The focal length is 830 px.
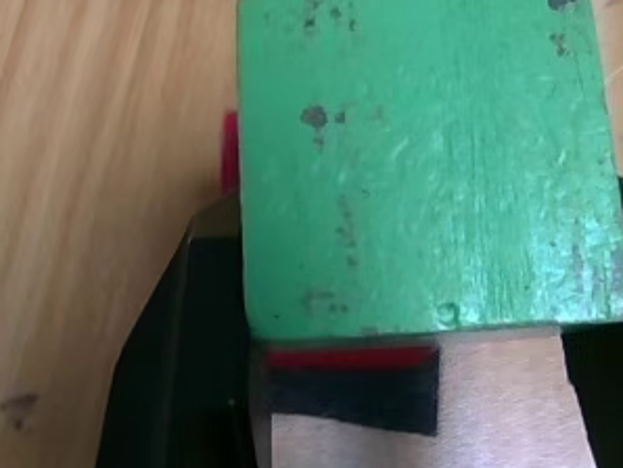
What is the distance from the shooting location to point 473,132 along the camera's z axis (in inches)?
3.41

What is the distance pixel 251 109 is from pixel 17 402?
0.344ft

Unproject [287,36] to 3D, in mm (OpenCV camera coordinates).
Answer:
(-3, -22, 89)

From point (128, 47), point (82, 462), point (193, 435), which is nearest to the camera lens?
point (193, 435)

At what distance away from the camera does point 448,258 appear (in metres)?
0.085

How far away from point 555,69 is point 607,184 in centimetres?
1.3

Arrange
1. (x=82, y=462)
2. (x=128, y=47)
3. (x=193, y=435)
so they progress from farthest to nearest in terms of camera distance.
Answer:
1. (x=128, y=47)
2. (x=82, y=462)
3. (x=193, y=435)

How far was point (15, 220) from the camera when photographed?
0.177m

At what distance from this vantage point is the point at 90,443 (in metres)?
0.165

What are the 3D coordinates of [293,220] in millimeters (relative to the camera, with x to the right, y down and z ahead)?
(-2, -2, 86)

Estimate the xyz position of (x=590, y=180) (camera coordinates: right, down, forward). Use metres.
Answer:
(0.029, -0.006, 0.086)

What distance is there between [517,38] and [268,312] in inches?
1.56

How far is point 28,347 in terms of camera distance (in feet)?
0.555

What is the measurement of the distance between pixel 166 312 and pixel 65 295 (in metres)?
0.085

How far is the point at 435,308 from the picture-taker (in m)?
0.084

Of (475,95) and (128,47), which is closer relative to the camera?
(475,95)

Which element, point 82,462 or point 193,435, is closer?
point 193,435

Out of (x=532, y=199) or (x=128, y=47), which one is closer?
(x=532, y=199)

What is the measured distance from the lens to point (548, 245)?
85 mm

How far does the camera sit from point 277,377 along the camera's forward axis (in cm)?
17.1

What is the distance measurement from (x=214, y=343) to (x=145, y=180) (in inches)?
3.95

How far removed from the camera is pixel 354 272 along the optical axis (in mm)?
85

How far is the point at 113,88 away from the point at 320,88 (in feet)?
0.370
